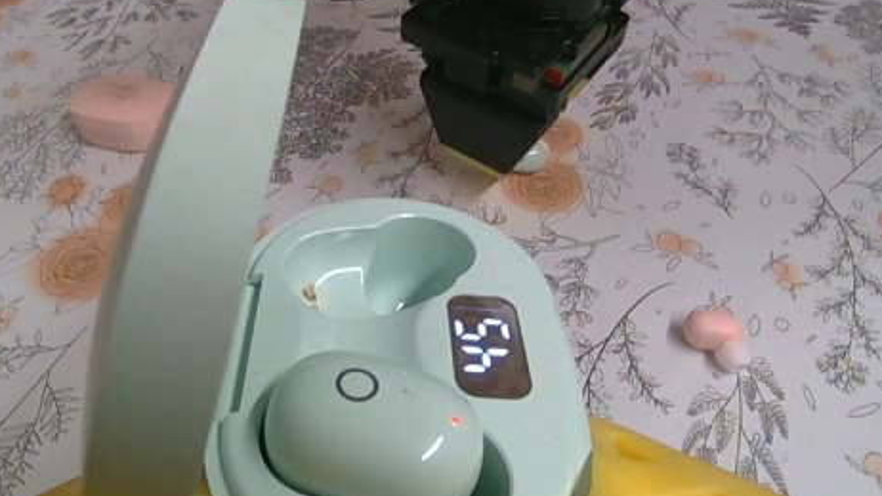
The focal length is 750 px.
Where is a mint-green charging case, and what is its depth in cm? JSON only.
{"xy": [205, 321], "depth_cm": 5.4}
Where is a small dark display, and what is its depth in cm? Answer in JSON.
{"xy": [483, 327], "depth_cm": 8.7}
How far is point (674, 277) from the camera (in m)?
0.320
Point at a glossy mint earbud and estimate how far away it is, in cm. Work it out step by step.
Position in the image: (369, 435)
Endpoints: (272, 397), (476, 479)
Size in pixels = √((476 − 272)² + (479 − 397)²) = 220 px
Real size ≈ 2.0 cm
Depth = focal length × real size / size in pixels = 750 × 2.0 / 220 = 6.8 cm
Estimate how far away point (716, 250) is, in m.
0.330
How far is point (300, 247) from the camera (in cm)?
9.8
